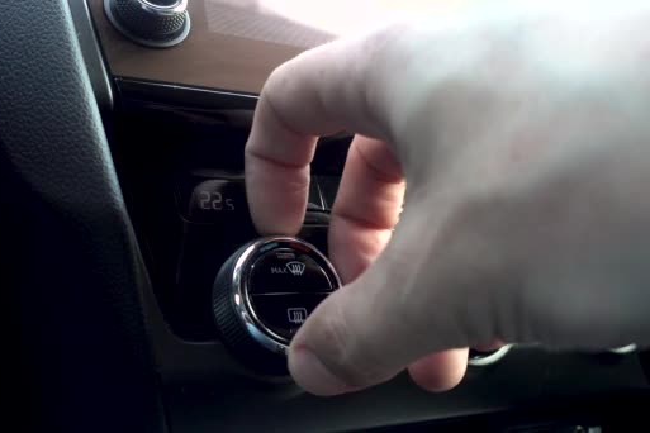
Q: Is the chrome ring on knob seen at (245,291) located more distant from the camera compared to the spot at (359,51)? (Y/N)
A: Y
Q: How far does the camera sit from the climate control knob seen at (270,298)? Answer in meters. Roughly is fine. Tell me briefly.
A: About 0.45 m from the camera.
Q: For this image, is the spot at (117,75) less than 0.9 m away from the camera? (Y/N)
A: Y
Q: please estimate depth for the spot at (613,89)
Answer in meters. Roughly is fine. Tell me briefly.
A: The camera is 0.31 m from the spot at (613,89).
